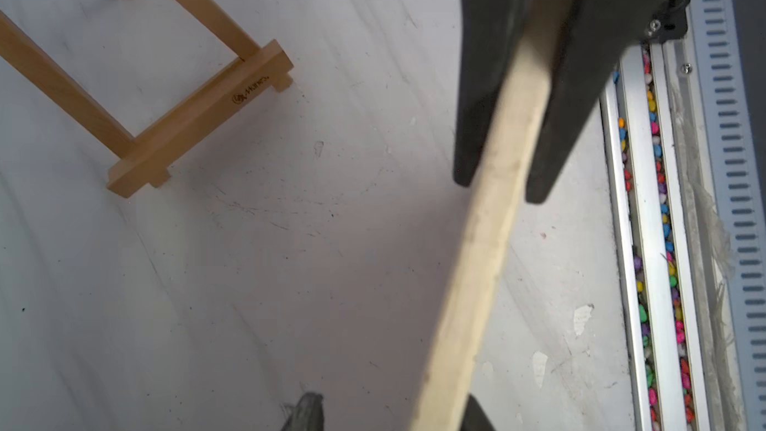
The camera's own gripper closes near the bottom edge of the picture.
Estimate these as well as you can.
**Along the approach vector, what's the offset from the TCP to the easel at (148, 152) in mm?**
roughly 249 mm

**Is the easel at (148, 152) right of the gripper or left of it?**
left

